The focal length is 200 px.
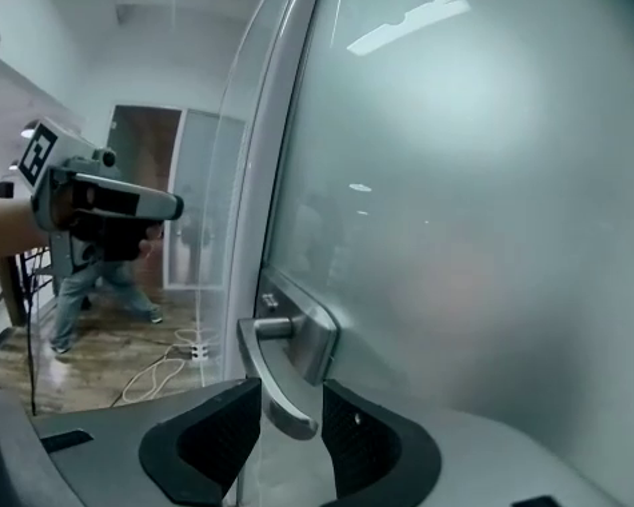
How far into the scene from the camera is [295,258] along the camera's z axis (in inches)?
8.92

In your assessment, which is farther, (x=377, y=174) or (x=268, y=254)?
(x=268, y=254)

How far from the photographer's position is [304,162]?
0.741ft

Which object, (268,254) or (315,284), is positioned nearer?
(315,284)

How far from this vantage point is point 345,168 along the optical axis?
0.18 metres

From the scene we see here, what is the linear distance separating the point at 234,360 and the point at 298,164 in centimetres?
29.9

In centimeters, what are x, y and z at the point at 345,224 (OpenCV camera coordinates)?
(2.4, -2.4, 17.2)

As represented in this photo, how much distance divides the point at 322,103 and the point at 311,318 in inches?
9.12

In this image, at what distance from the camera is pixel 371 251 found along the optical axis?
5.86 inches

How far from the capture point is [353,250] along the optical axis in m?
0.16

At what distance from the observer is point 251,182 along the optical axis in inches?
9.98

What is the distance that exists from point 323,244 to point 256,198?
12.5cm

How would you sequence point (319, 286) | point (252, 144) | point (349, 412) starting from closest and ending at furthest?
point (349, 412), point (319, 286), point (252, 144)

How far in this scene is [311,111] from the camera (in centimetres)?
22.2

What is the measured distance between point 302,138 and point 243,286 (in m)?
0.21

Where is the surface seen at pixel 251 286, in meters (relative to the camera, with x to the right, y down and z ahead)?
(-0.090, 0.044, 0.265)

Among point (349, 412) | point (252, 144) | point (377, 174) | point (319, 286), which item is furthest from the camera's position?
point (252, 144)

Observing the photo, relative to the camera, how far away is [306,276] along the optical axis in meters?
0.21

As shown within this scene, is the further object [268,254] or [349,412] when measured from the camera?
[268,254]

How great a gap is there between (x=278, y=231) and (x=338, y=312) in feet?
0.46

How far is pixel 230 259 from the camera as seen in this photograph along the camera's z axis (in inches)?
10.45

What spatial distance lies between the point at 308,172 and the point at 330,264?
0.11m

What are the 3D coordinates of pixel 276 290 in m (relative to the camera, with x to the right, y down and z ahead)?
(-0.047, 0.043, 0.232)
